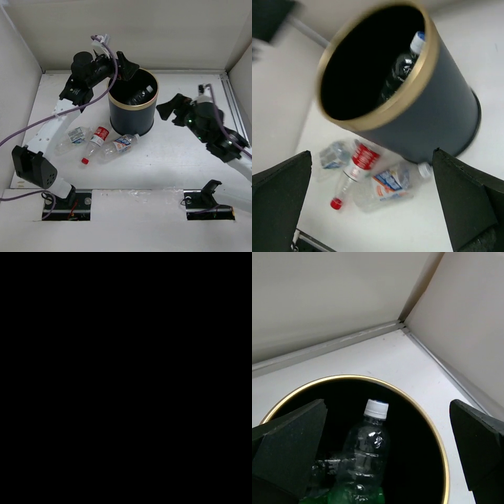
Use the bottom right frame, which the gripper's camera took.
Seen from the wrist camera, the white cap at [377, 407] is offset from the fingertips by 1.9 centimeters left.
